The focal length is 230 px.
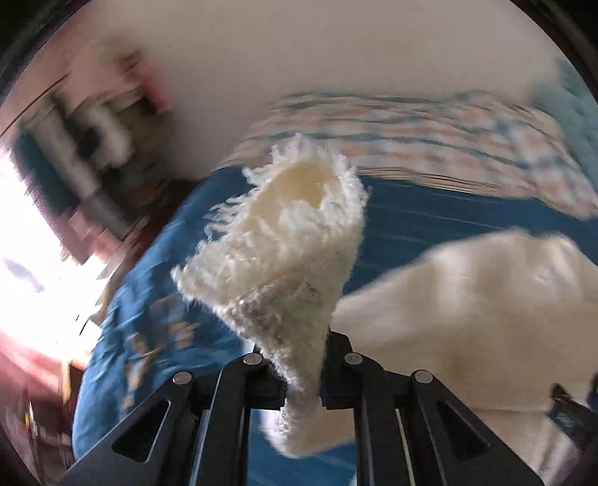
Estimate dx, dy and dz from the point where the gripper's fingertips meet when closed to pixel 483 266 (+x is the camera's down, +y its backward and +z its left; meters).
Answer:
(-0.018, -0.093, -0.234)

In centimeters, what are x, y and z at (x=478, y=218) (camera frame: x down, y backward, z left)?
(-6.2, -31.0, -31.4)

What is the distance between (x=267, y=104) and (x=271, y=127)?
30.1 centimetres

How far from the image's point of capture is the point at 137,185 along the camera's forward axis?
4.132 ft

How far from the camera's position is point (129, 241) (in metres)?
0.997

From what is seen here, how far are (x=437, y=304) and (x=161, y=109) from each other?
4.957ft

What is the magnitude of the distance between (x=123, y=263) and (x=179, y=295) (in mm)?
1082

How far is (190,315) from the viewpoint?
32.8 centimetres

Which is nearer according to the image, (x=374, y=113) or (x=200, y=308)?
(x=200, y=308)

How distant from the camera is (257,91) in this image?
0.799 metres

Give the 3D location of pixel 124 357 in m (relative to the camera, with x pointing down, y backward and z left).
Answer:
(0.188, -0.288, 0.320)

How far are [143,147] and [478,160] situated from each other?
1.336 m

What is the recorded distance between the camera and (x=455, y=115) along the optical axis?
0.470 m

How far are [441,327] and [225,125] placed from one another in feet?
3.947

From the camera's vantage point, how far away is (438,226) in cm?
32.5

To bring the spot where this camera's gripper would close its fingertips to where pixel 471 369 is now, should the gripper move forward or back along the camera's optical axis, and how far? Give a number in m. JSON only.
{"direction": "forward", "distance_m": 0.042}

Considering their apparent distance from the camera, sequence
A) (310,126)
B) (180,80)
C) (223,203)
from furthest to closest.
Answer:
(180,80) > (310,126) > (223,203)

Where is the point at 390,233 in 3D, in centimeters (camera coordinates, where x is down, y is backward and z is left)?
(-3.2, -34.0, -14.1)

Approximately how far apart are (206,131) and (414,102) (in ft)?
3.389

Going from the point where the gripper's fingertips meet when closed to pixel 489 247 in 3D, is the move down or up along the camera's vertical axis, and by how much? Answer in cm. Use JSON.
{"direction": "up", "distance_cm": 4.3}

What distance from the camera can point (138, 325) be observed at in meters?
0.322

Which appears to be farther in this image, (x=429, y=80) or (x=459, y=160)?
(x=429, y=80)

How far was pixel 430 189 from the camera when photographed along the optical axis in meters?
0.377

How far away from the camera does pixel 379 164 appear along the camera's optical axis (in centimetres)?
44.5

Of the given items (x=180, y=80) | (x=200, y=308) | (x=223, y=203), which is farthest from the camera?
(x=180, y=80)

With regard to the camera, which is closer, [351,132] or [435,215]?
[435,215]

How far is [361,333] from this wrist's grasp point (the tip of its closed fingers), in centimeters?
12.9
